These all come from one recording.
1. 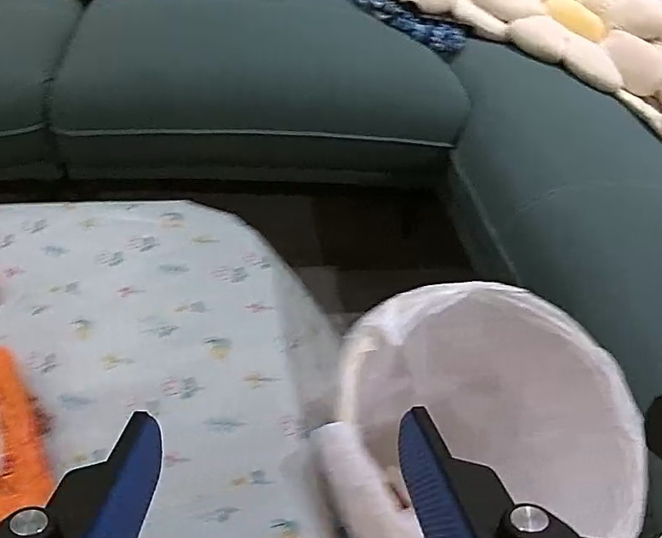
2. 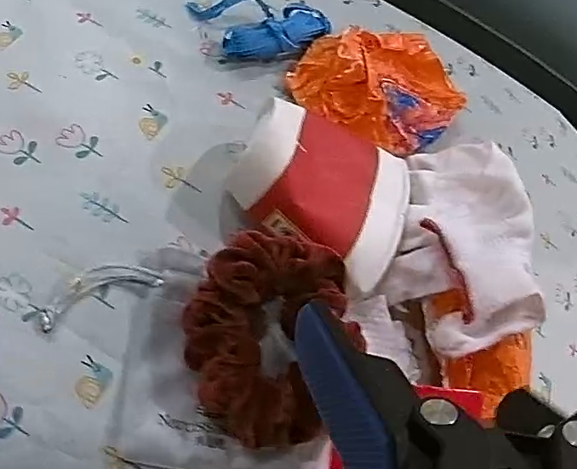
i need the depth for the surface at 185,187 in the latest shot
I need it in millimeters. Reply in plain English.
The surface at 185,187 in the latest shot sits about 254 millimetres away.
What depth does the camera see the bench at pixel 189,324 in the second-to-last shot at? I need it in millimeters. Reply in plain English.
362 millimetres.
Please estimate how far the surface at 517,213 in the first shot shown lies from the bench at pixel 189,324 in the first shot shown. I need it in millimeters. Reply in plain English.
They're about 539 millimetres apart.
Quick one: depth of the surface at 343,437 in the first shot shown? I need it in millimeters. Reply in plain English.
Roughly 292 millimetres from the viewpoint.
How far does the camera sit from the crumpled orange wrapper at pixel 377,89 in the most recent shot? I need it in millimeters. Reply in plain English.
Estimated at 303 millimetres.
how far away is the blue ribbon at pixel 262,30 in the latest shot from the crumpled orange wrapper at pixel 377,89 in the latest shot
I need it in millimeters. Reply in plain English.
It comes to 78 millimetres.
